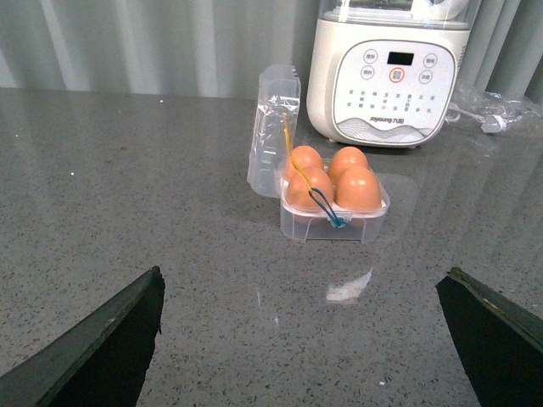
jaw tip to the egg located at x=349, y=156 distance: 26 cm
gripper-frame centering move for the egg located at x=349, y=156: right by 7 cm and down by 6 cm
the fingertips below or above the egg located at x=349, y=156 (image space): below
